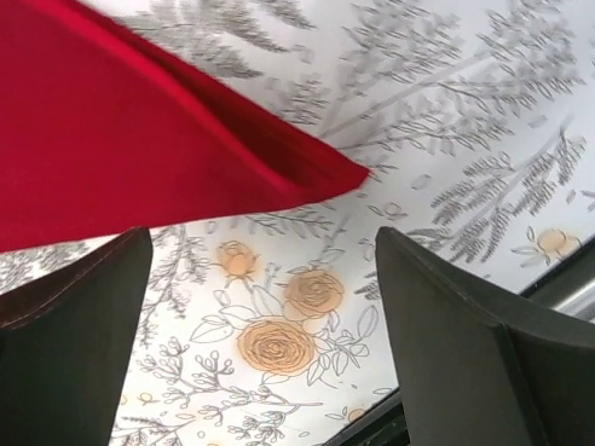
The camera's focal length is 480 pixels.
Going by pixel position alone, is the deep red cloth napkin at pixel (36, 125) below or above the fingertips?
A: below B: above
B: above
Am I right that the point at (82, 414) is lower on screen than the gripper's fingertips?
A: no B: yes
B: yes
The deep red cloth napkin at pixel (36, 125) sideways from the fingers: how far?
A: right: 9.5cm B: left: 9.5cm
B: left: 9.5cm
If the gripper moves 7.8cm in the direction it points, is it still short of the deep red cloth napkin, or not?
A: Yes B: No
B: No
